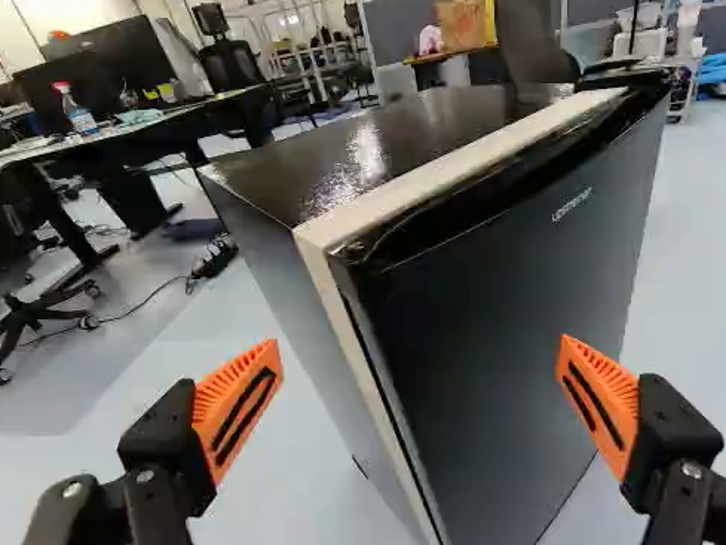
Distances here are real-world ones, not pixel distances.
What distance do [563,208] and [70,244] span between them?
316.1cm

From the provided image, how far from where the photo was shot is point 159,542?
96mm

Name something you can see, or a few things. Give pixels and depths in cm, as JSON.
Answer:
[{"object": "fridge", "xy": [511, 343], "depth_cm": 33.9}]

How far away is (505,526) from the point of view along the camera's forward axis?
1.706 ft

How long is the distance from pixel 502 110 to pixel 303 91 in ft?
17.705

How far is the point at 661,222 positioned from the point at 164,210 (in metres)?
3.629

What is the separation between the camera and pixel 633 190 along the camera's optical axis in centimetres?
39.8

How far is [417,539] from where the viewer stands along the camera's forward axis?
74.9cm

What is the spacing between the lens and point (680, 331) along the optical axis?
93.5 cm

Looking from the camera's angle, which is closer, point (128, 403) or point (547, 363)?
point (547, 363)

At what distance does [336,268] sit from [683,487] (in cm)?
19.3

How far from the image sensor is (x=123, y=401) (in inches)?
57.47

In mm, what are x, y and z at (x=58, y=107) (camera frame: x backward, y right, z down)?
(-1966, -1492, -818)

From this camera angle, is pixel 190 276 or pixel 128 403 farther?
pixel 190 276

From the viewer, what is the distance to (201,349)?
1598 mm

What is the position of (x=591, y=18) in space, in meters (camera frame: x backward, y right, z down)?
(-2.789, 1.995, -2.238)

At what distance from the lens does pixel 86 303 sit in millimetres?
2318

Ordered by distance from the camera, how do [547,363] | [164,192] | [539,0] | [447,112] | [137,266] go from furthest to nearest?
[164,192]
[137,266]
[539,0]
[447,112]
[547,363]
